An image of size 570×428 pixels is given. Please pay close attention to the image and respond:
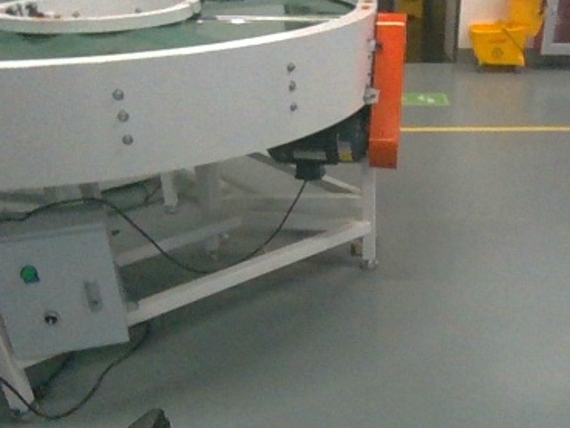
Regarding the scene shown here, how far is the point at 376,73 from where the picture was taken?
5.912 ft

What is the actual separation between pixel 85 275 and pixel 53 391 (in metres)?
0.41

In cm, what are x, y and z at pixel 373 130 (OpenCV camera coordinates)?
(25.3, -23.7, 179.3)

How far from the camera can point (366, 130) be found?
1.81 meters

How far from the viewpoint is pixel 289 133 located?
150.7cm

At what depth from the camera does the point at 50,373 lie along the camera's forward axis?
1.77 metres

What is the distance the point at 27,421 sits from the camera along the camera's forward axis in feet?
5.25

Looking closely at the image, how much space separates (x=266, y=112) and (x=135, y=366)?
810mm

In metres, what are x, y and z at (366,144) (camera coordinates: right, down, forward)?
(0.242, -0.203, 1.847)

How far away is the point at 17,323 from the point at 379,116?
1058mm

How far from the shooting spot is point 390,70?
179.1cm

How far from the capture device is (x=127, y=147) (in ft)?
4.37

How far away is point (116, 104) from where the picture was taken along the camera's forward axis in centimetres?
129.6

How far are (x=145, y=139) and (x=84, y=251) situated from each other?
0.31m

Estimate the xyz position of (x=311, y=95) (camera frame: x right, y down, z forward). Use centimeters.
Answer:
(6.7, -28.1, 152.8)

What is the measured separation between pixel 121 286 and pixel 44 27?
728 millimetres

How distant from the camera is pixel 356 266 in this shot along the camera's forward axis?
216.9 cm
